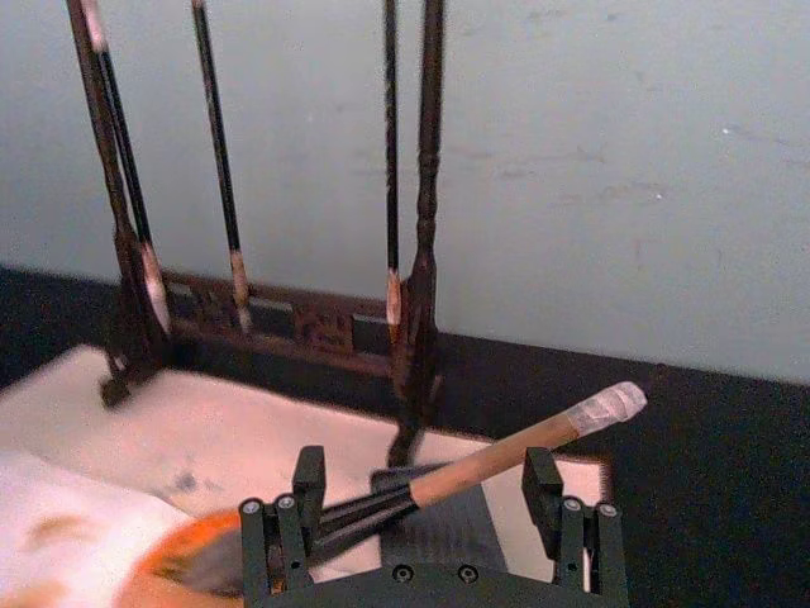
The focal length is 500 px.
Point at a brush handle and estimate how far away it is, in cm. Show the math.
Position in the image: (620, 402)
Edge pixels: (414, 500), (642, 392)
Apparent span = sqrt((642 - 414)**2 + (500 - 392)**2) = 252 px
Actual span ~ 11.6 cm
Depth = focal length * actual span / apparent span = 500 * 11.6 / 252 = 23.0 cm
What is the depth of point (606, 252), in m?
0.443
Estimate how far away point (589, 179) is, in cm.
42.1
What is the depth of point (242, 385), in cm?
44.0
